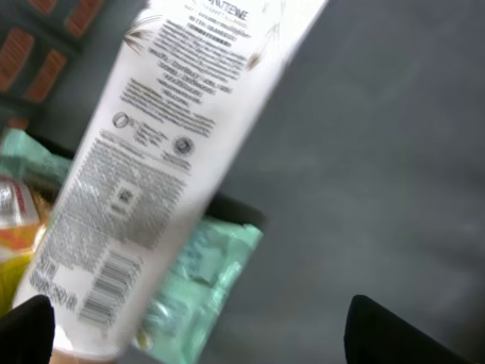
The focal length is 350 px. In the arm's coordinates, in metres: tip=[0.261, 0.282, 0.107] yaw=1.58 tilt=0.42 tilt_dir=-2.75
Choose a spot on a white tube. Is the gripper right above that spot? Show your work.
White tube: at (207, 51)
Spot straight below the gripper: (216, 253)
Offset right in the picture ≈ -0.002 m
Offset up in the picture ≈ 0.087 m
Picture right, in the arm's axes = (cos(yaw), sin(yaw)) = (cos(1.58), sin(1.58)) = (-0.009, 1.000)
Picture up, in the arm's axes = (-sin(yaw), cos(yaw)) = (-1.000, -0.009)
Move = offset right * picture right + offset up * picture up = -0.002 * (-0.009, 1.000) + 0.087 * (-1.000, -0.009) = (-0.087, -0.003) m
New position = tip + move = (0.261, 0.282) + (-0.087, -0.003) = (0.174, 0.279) m
Distance to move = sqrt((-0.087)^2 + (-0.003)^2) = 0.087 m
Lined up (within 0.02 m)? 0.087 >= 0.02, so no
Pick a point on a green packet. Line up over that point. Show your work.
Green packet: at (186, 304)
Spot straight below the gripper: (216, 253)
Offset right in the picture ≈ -0.013 m
Offset up in the picture ≈ -0.025 m
Picture right, in the arm's axes = (cos(yaw), sin(yaw)) = (cos(1.58), sin(1.58)) = (-0.009, 1.000)
Picture up, in the arm's axes = (-sin(yaw), cos(yaw)) = (-1.000, -0.009)
Move = offset right * picture right + offset up * picture up = -0.013 * (-0.009, 1.000) + (-0.025) * (-1.000, -0.009) = (0.025, -0.013) m
New position = tip + move = (0.261, 0.282) + (0.025, -0.013) = (0.286, 0.269) m
Distance to move = sqrt(0.025^2 + (-0.013)^2) = 0.028 m
Lined up before the move (within 0.02 m)? 0.028 >= 0.02, so no
